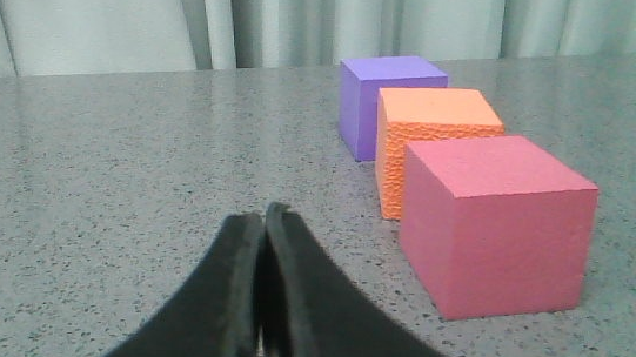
What is the camera-frame offset (left/right, up/down, forward/back) of the pinkish-red cube at <499, 219> relative to the orange cube at <413, 114>?
a) right 1.2 cm; up 4.3 cm; back 8.5 cm
b) right 1.2 cm; down 4.3 cm; back 8.5 cm
b
Is the pinkish-red cube at <499, 219> less broad than 4 cm?
a) Yes
b) No
b
